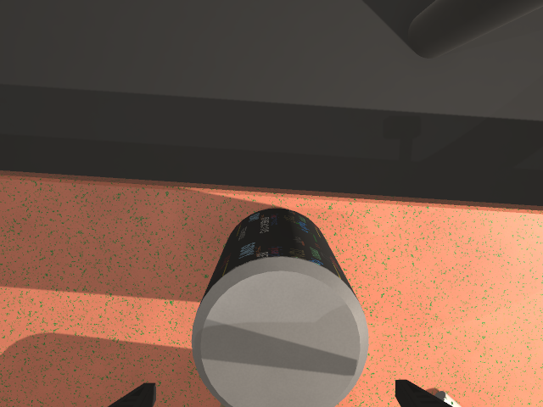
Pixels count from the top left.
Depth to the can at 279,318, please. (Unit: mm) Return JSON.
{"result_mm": 161}

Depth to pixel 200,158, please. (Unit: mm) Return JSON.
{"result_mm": 903}

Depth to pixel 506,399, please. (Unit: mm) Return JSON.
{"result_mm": 297}

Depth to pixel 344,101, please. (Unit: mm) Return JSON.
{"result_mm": 887}

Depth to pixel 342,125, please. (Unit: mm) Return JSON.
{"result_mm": 894}

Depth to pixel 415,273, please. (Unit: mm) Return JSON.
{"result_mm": 285}

